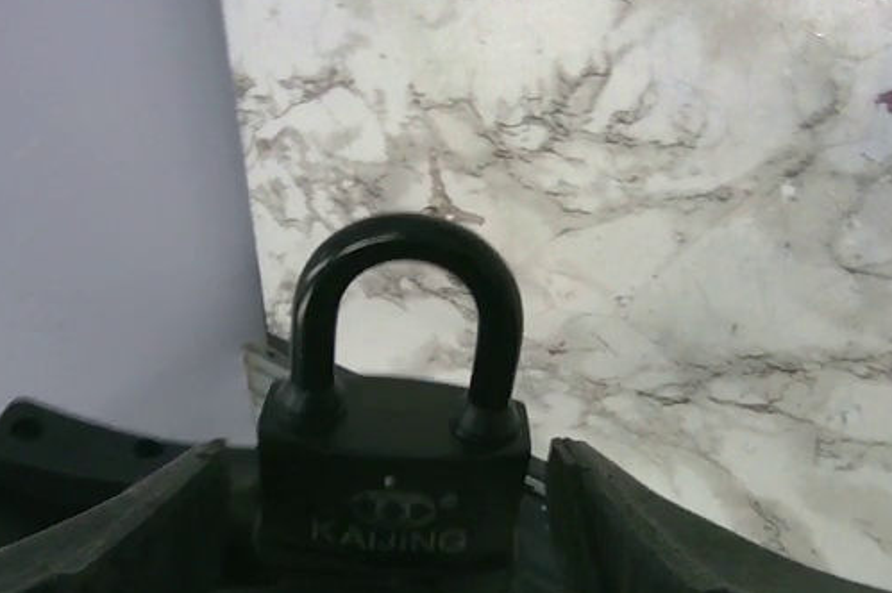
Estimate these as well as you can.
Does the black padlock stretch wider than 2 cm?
yep
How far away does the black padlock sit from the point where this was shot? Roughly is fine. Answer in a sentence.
The depth is 13 cm.
